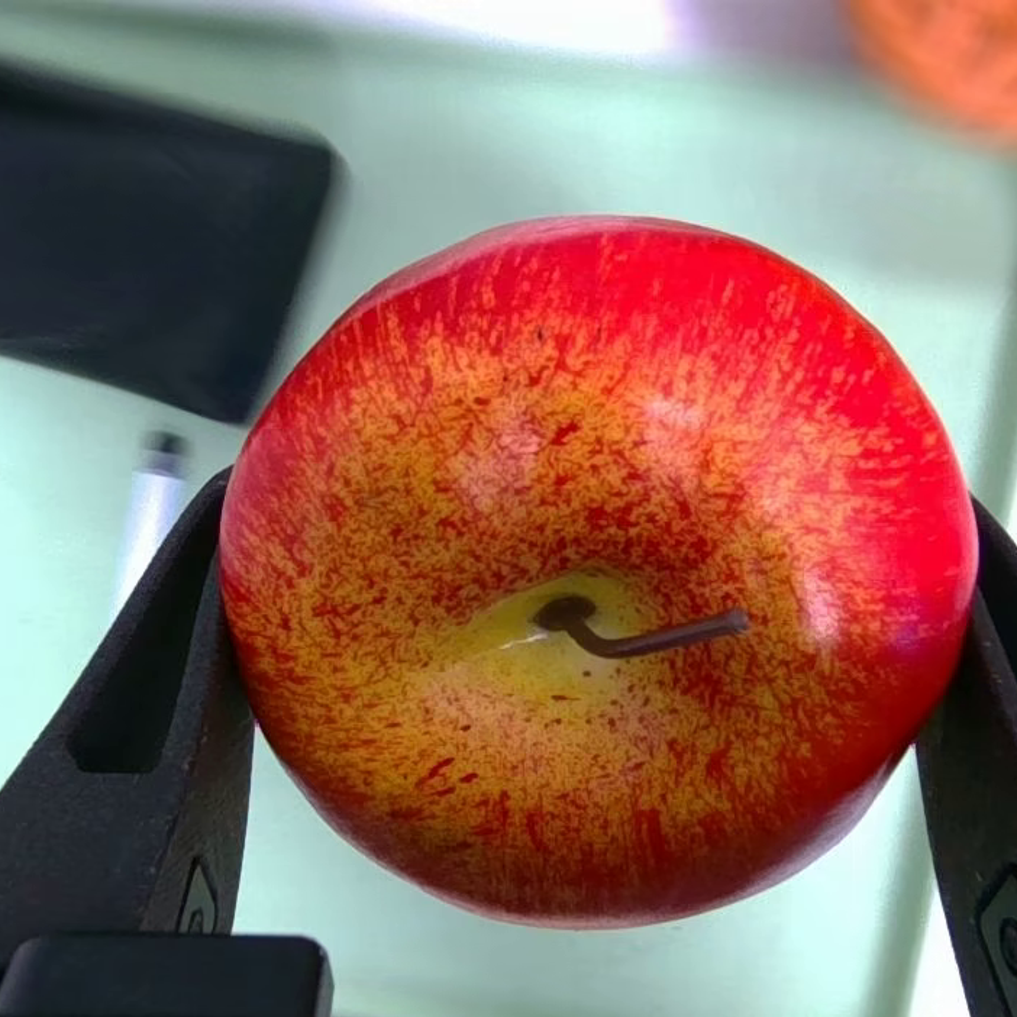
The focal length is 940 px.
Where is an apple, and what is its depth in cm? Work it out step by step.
Position in the image: (599, 552)
Opposite edges: (389, 868), (796, 266)
Size in pixels = √((796 - 389)² + (868 - 266)²) = 727 px
True size ≈ 6.7 cm
Depth = focal length × true size / size in pixels = 940 × 6.7 / 727 = 8.7 cm
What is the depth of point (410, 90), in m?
0.25
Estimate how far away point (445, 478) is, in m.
0.08
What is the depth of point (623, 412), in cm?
7.7
